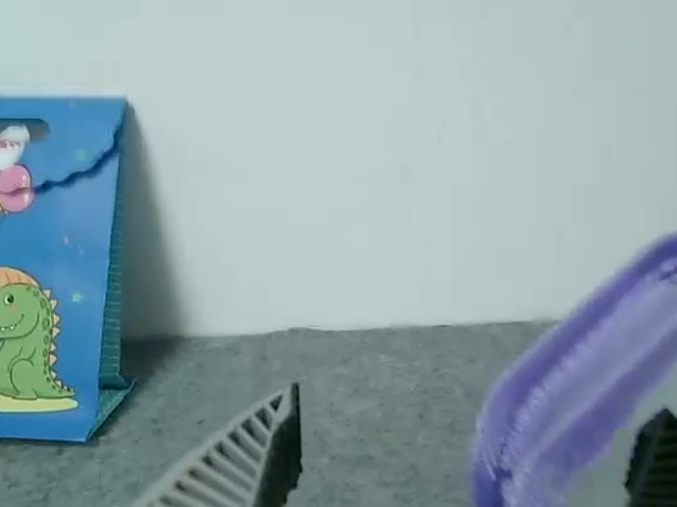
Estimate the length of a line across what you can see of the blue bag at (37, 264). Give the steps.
Real size ≈ 24.7 cm
Edges: (37, 98), (37, 438)
Size in the image = 438 − 98 = 340 px
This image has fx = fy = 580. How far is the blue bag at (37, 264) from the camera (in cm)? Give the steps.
Depth = focal length × real size ÷ size in the image = 580 × 24.7 ÷ 340 = 42.1 cm
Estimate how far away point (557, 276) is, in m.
0.500
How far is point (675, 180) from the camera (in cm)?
45.8
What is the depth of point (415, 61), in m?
0.423
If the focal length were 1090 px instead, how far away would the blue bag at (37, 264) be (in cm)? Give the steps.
Depth = focal length × real size ÷ size in the image = 1090 × 24.7 ÷ 340 = 79.2 cm
